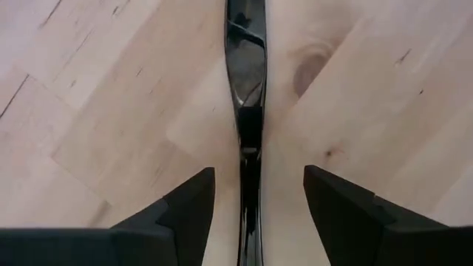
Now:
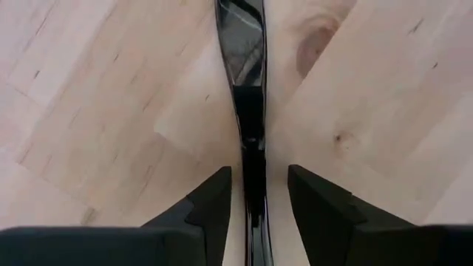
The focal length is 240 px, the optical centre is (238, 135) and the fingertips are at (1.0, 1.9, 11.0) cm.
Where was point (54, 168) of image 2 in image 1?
[78, 164]
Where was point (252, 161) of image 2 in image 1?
[248, 169]
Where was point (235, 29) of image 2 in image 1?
[240, 52]
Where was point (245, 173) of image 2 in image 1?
[243, 181]
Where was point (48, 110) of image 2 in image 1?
[79, 114]
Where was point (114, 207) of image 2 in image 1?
[124, 202]
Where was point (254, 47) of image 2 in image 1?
[256, 70]
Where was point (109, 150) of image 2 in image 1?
[125, 151]
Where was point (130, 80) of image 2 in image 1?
[149, 92]
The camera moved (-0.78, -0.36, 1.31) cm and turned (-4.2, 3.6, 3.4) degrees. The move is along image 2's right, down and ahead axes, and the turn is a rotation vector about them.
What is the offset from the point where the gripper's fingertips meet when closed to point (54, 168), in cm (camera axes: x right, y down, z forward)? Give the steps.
Same point in image 1: (78, 164)
Lens distortion: small
With the camera's turn undone = (78, 164) rotated by (4.2, -3.6, -3.4) degrees = (58, 157)
Shift in y = 157 − 168 = -11 px
Pixels from centre = 157 − 135 = 22 px
Depth = (focal length × move down − pixels from centre × move ahead) ÷ shift = (240 × (-0.36) − 22 × 1.31) ÷ (-11) = (-86.4 − 28.82) ÷ (-11) = -115.22 ÷ (-11) = 10.5 cm
Right of the camera ≈ -8.2 cm
Down from the camera ≈ 1.5 cm
From the fingertips = (right, down, depth) − fingertips = (-8.2, 1.5, 10.5) − (1.0, 1.9, 11.0) = (-9.2, -0.4, -0.5) cm
Between the fingers? no
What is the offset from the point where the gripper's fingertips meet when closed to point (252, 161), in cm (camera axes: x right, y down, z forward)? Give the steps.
Same point in image 1: (248, 169)
Lens distortion: small
With the camera's turn undone = (248, 169) rotated by (4.2, -3.6, -3.4) degrees = (234, 151)
Shift in x = 234 − 252 = -18 px
Pixels from centre = 234 − 238 = -4 px
Depth = (focal length × move right − pixels from centre × move ahead) ÷ shift = (240 × (-0.78) − (-4) × 1.31) ÷ (-18) = (-187.2 − (-5.24)) ÷ (-18) = -181.96 ÷ (-18) = 10.1 cm
Right of the camera = (x − centre x) × depth ÷ focal length = (252 − 238) × 10.1 ÷ 240 = 0.6 cm
Down from the camera = (y − centre y) × depth ÷ focal length = (161 − 135) × 10.1 ÷ 240 = 1.1 cm
From the fingertips = (right, down, depth) − fingertips = (0.6, 1.1, 10.1) − (1.0, 1.9, 11.0) = (-0.4, -0.8, -0.9) cm
Between the fingers? maybe
